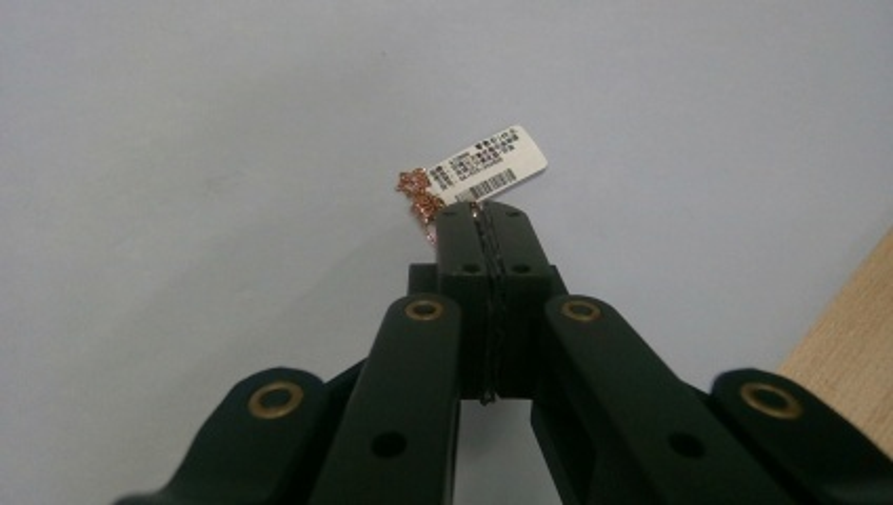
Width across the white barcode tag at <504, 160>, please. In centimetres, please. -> 1.4 centimetres
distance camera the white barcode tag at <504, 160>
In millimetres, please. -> 122 millimetres
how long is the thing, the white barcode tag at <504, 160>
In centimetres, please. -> 3.1 centimetres
